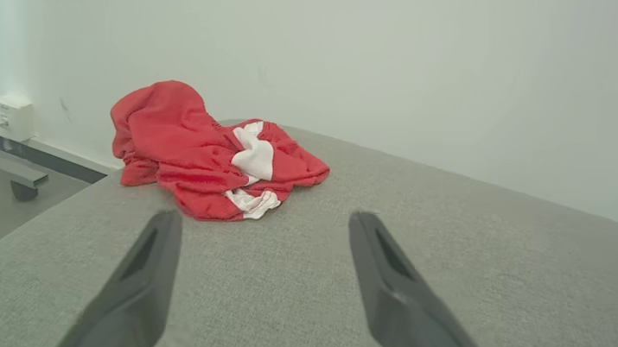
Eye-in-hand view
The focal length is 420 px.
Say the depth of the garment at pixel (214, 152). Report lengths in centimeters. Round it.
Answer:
Approx. 38 cm
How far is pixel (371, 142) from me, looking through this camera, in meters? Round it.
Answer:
Approx. 0.76 m
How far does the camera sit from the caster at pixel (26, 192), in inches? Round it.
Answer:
Approx. 33 in
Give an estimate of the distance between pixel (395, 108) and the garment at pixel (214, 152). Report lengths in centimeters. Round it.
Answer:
Approx. 43 cm
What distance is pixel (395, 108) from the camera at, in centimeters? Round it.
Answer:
Approx. 74 cm
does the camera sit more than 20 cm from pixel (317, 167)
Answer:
Yes
